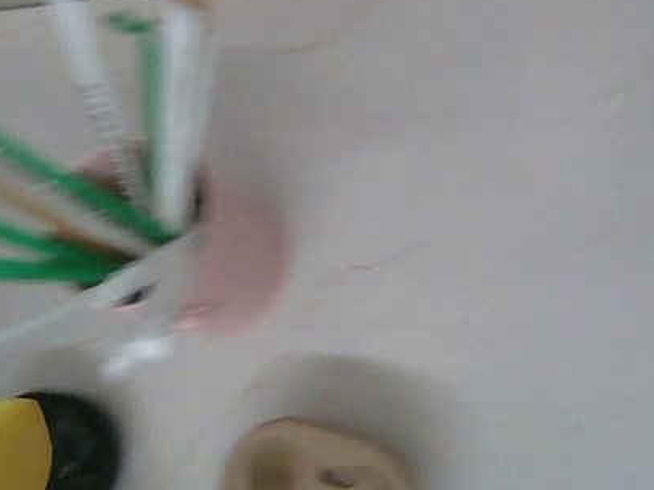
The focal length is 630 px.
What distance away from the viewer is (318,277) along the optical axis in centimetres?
40.9

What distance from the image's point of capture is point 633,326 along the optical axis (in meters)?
0.351

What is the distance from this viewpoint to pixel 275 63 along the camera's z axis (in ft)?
1.505

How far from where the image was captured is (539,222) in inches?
14.91

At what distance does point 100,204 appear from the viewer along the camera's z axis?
34.3 cm

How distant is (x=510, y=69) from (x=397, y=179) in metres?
0.105

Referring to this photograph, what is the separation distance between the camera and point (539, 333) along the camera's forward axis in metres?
0.364

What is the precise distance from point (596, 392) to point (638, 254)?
0.272 ft

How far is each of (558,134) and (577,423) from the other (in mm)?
173

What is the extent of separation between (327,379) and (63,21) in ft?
0.800

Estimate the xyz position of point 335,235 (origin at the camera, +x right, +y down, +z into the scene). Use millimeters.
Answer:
(6, -7, 413)

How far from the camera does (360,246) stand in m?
0.406

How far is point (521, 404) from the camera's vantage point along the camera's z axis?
35.7cm

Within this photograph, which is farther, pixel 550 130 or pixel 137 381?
pixel 137 381

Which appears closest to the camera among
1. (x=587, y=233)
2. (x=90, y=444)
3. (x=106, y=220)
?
(x=106, y=220)

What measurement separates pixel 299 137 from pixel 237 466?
0.711 feet

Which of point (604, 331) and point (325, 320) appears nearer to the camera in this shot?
point (604, 331)

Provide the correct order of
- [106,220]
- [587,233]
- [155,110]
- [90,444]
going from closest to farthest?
1. [155,110]
2. [106,220]
3. [587,233]
4. [90,444]

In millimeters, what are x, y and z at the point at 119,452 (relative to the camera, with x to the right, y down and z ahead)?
(-132, 132, 416)

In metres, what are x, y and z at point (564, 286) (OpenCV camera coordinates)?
(0.139, 0.024, 0.366)

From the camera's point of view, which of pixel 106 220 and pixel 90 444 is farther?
pixel 90 444

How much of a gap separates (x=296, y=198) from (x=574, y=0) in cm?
22.9

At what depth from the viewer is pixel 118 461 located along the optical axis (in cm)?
41.4
